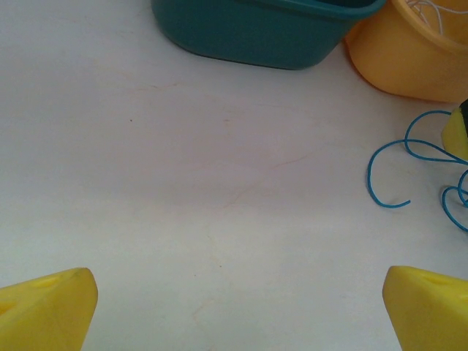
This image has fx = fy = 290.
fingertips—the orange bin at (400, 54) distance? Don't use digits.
twenty-one centimetres
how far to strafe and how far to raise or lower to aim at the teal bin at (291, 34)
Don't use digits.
three centimetres right, then seven centimetres up
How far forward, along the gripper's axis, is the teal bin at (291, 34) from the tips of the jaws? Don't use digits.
thirteen centimetres
